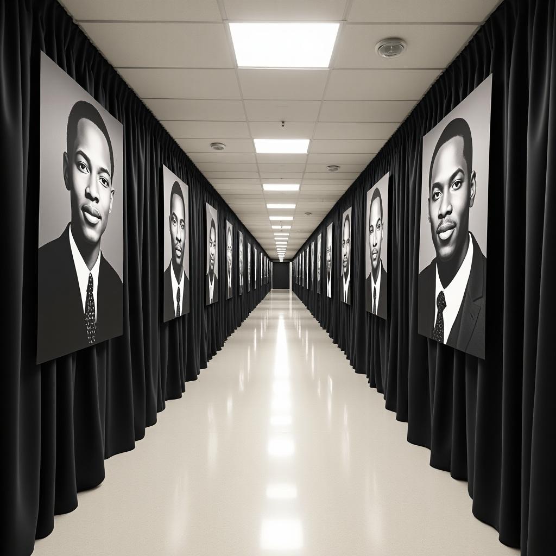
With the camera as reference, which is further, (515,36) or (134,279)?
(134,279)

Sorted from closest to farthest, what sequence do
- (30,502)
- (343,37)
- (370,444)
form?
(30,502)
(343,37)
(370,444)

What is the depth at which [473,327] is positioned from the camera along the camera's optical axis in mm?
2762

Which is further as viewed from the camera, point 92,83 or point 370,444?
point 370,444

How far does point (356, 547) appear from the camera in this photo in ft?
7.59

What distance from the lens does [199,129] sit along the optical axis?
191 inches

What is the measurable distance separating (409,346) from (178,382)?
2.72m

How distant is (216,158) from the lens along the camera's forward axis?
6098 millimetres

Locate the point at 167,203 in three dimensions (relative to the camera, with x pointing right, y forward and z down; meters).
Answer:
(-1.25, 4.98, -0.84)

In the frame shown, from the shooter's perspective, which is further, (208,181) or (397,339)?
(208,181)

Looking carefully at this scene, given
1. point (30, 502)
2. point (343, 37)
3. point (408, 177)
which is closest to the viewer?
point (30, 502)

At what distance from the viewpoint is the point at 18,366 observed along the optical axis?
6.86ft

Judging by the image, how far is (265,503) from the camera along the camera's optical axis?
108 inches

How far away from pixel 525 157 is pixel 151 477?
3125mm

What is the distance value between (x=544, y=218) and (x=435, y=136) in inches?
69.2

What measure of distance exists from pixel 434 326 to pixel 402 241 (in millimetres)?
1383

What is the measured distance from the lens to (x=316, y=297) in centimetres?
1435

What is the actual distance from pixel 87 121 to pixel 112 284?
117 centimetres

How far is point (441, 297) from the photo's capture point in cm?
333

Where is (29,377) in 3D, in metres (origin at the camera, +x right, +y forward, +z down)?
(-1.28, 2.28, 0.51)

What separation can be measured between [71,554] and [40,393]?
83 centimetres

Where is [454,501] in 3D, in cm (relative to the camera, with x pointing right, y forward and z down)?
(113, 283, 144)

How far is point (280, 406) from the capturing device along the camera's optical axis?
15.9 feet
